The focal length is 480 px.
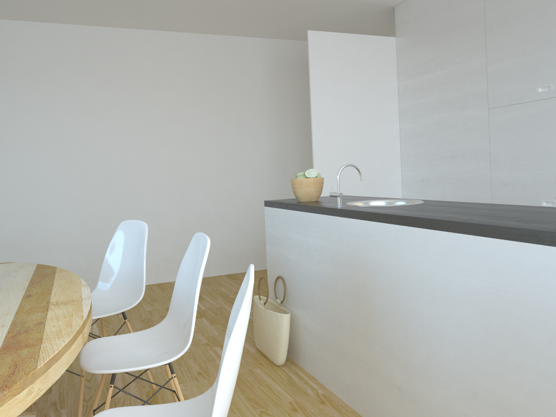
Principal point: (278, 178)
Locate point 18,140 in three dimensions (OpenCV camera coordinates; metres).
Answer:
(-2.50, -0.36, 4.63)

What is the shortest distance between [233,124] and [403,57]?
2.00m

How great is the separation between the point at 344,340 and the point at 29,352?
4.98ft

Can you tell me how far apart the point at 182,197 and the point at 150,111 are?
3.22ft

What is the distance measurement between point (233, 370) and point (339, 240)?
1.29 metres

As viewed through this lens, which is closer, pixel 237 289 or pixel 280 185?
pixel 237 289

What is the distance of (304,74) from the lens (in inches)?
230

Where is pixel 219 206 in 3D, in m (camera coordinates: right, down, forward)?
(-0.66, 0.31, 5.40)

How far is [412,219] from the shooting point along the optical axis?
1807 millimetres

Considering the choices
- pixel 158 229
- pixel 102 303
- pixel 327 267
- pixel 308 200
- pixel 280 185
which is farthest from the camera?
pixel 280 185

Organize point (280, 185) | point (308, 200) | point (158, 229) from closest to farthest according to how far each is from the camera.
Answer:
point (308, 200) < point (158, 229) < point (280, 185)

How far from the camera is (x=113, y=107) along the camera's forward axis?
4966 millimetres

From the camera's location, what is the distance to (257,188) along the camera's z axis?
18.3ft

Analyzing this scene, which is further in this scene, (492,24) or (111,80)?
(111,80)

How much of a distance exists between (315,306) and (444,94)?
7.96 feet

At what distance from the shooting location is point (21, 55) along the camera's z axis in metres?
4.64

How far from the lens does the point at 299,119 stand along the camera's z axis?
5800 millimetres

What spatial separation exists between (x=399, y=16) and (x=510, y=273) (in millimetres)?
3746

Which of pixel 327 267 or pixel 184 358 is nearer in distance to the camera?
pixel 327 267

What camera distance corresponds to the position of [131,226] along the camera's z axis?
2.76 metres

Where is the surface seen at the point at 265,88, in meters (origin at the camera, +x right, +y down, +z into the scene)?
(-0.15, -1.05, 5.63)

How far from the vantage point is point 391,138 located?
184 inches

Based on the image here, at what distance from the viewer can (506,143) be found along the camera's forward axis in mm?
3570
